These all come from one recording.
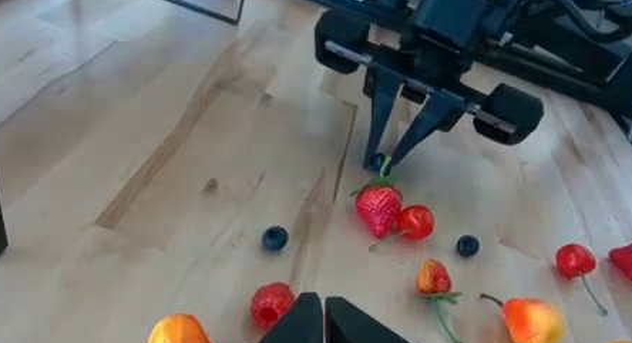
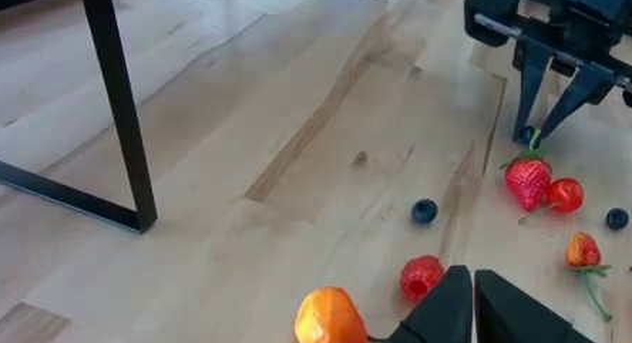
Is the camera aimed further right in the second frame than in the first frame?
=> no
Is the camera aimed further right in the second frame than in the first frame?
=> no
